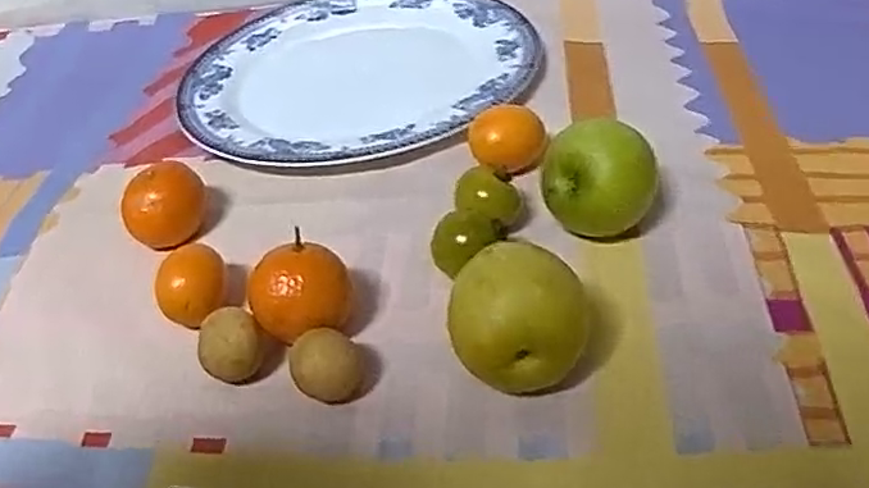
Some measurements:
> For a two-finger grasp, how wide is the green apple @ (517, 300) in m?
0.049
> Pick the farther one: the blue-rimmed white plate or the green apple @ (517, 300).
blue-rimmed white plate
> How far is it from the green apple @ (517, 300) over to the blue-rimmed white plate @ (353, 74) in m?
0.264
